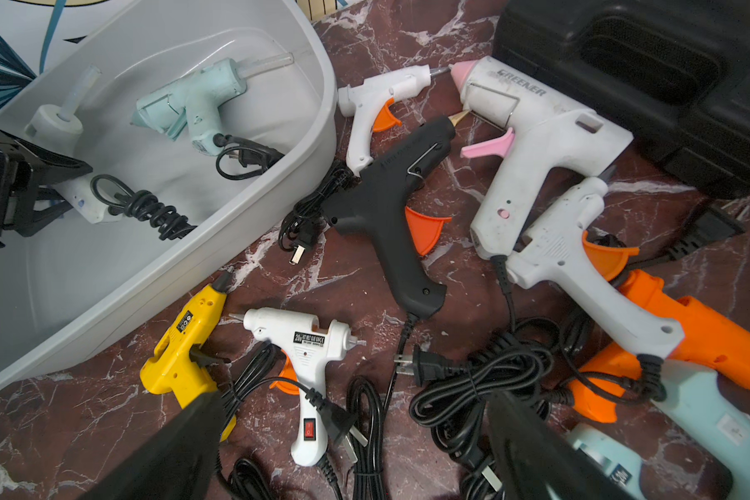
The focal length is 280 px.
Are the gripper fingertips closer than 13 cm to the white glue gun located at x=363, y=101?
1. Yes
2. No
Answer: 2.
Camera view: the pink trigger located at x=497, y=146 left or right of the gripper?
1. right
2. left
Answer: 1.
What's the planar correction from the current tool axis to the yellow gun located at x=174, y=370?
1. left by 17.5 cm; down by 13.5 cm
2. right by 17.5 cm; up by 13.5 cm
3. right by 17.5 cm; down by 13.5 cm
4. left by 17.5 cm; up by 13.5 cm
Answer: 1.
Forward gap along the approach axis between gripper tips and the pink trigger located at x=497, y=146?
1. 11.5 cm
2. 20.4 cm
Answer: 2.
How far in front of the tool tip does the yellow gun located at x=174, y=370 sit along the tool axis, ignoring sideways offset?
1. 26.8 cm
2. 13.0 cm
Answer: 2.
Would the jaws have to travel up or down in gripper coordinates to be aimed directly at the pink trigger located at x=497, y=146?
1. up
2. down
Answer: 1.
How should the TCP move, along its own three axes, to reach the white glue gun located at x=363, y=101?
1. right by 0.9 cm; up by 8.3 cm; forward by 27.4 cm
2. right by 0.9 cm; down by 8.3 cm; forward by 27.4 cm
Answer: 1.
